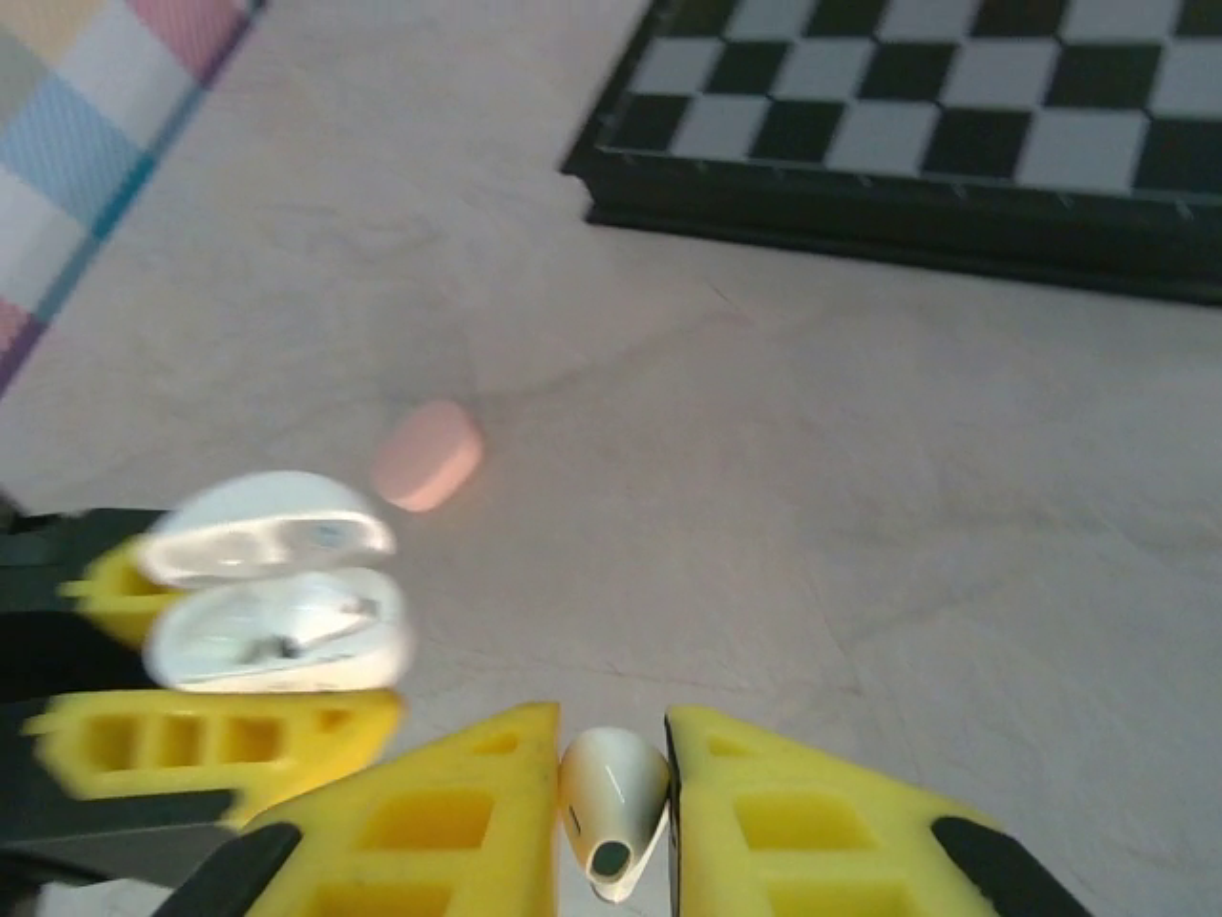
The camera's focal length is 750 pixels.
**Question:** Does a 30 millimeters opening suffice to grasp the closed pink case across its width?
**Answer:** No

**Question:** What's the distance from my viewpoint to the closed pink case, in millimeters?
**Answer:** ~370 millimeters

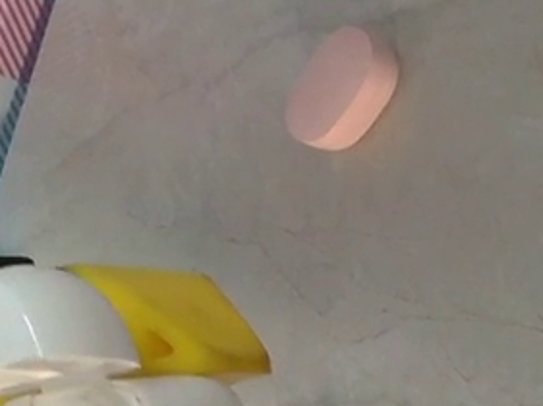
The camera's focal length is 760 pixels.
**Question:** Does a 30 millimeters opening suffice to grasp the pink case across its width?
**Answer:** No

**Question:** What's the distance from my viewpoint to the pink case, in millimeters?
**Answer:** ~345 millimeters

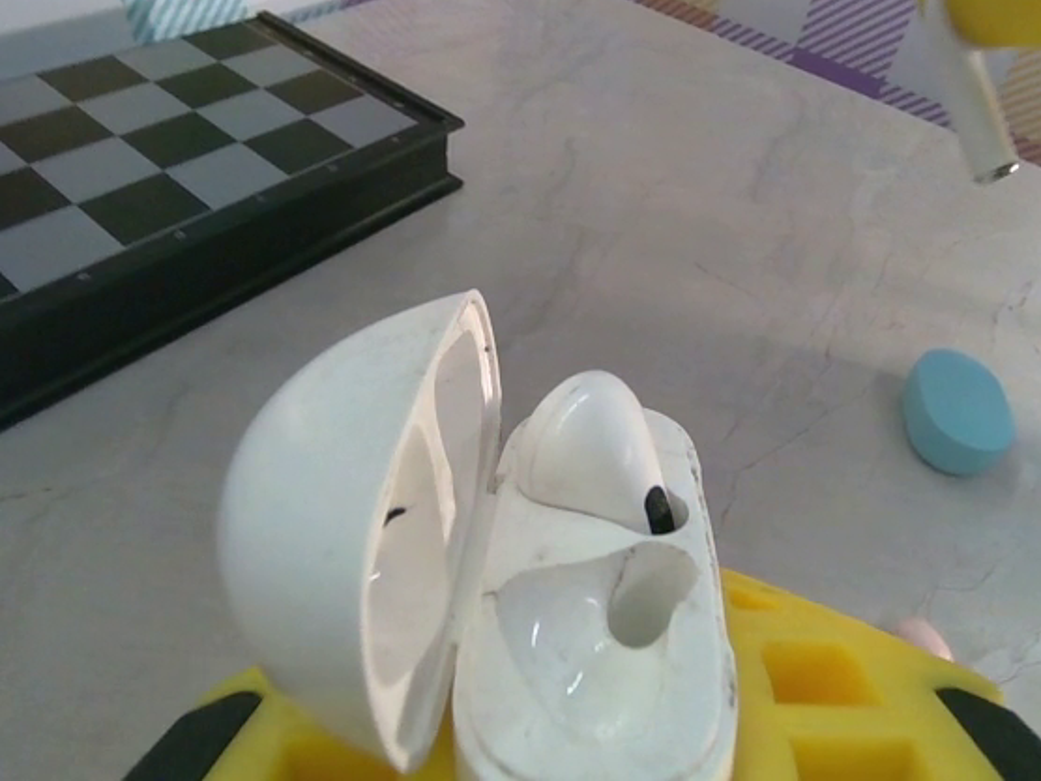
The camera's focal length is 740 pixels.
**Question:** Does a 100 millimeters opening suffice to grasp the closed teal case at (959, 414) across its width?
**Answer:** Yes

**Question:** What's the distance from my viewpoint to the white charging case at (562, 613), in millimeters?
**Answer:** ~59 millimeters

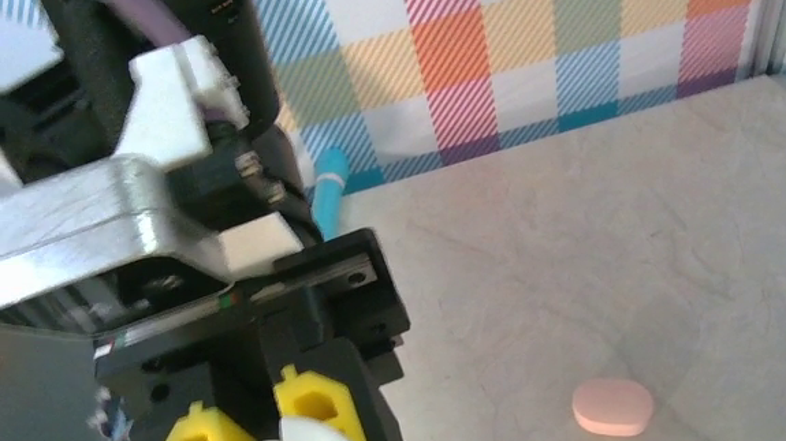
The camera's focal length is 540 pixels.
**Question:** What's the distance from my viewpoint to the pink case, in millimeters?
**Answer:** ~406 millimeters

